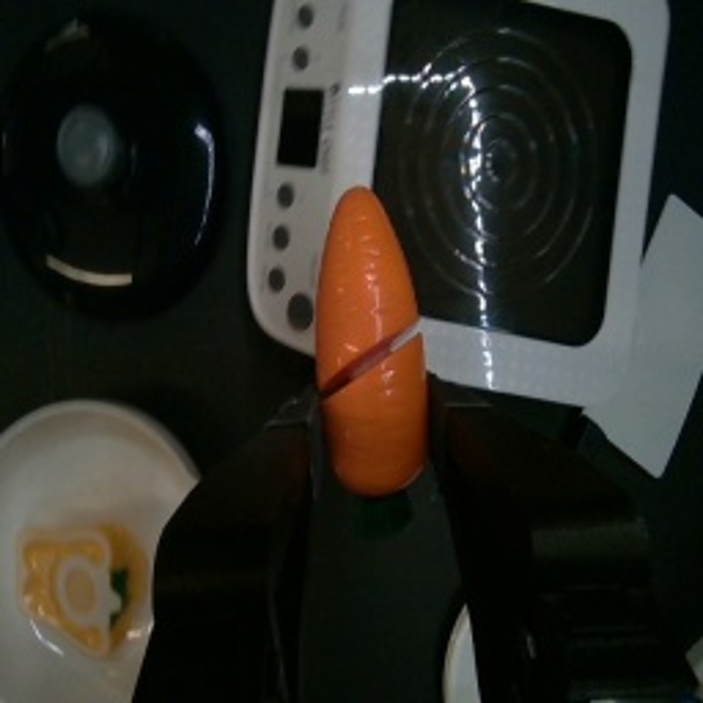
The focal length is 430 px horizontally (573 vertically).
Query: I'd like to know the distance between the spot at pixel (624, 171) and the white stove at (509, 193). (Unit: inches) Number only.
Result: 2.1
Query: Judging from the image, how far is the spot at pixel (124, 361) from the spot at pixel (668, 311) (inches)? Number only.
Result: 10.9
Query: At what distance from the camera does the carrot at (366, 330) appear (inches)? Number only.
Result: 4.8
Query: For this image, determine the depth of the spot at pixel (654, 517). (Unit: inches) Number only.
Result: 8.9
